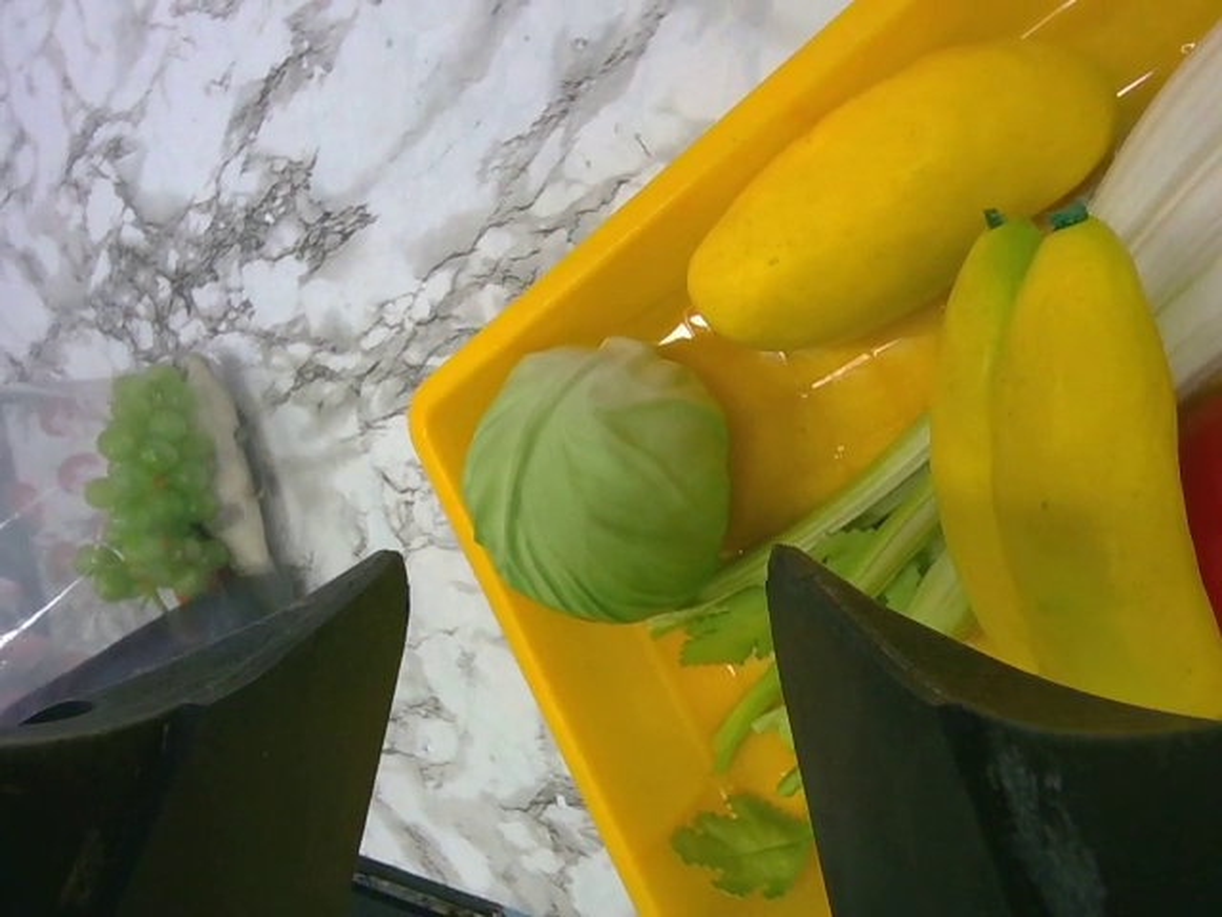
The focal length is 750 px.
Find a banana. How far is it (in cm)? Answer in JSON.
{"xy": [990, 276], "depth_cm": 17.6}
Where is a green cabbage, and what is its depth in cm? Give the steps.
Location: (596, 476)
Opposite edges: (595, 350), (595, 619)
Apparent size = 619 − 350 = 269 px
Real size ≈ 8.9 cm
Depth = focal length × real size / apparent size = 750 × 8.9 / 269 = 24.8 cm
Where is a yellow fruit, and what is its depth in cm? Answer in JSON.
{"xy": [854, 228], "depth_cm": 19.8}
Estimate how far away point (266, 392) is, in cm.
45.5
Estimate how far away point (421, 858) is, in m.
0.444
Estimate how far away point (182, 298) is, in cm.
49.1
